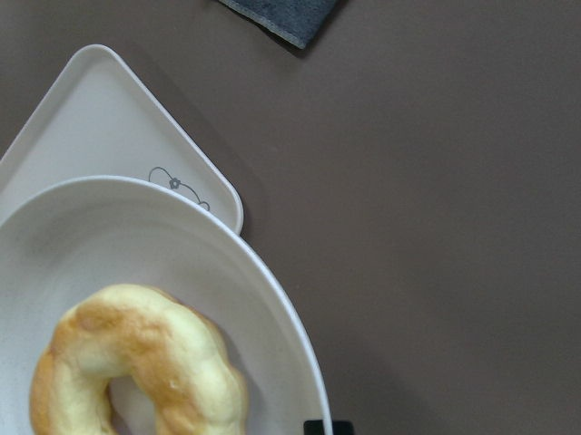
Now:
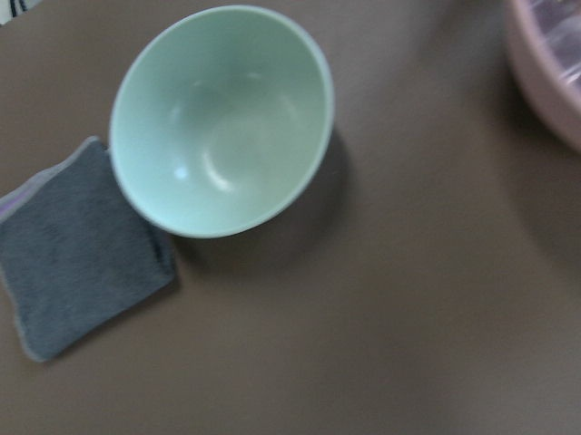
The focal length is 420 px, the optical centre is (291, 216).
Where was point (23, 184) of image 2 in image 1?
out of view
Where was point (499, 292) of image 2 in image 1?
out of view
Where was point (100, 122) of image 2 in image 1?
out of view
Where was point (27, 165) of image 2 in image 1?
out of view
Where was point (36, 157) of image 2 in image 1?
out of view
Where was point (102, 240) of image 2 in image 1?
out of view
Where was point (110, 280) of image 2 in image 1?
out of view
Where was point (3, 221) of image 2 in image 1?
out of view
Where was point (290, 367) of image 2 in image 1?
out of view
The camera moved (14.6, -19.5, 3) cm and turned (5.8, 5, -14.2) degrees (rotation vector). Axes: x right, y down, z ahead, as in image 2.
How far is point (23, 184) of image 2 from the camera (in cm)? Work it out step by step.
Match in image 1: out of view, so can't triangulate
Depth ≈ 33.8 cm
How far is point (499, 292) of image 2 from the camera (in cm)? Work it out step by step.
Match in image 1: out of view, so can't triangulate
Depth ≈ 24.3 cm
